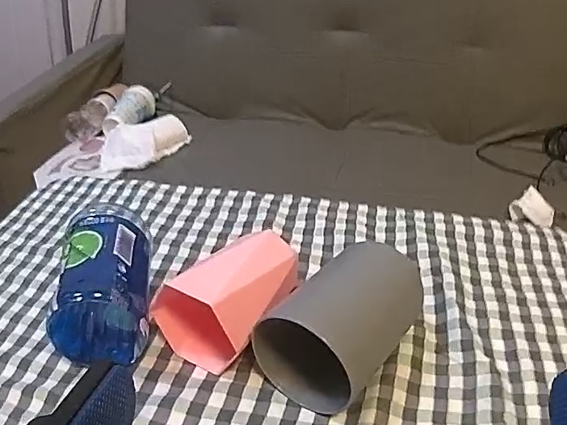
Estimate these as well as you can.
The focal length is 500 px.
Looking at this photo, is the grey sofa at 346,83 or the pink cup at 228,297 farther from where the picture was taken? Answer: the grey sofa
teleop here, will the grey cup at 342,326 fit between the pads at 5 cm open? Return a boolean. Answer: false
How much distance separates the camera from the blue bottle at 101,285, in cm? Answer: ~27.4 cm
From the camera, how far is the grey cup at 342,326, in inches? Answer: ~10.3 in
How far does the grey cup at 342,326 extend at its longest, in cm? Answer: ~11.6 cm
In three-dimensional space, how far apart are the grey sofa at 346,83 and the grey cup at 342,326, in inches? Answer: ~37.6 in
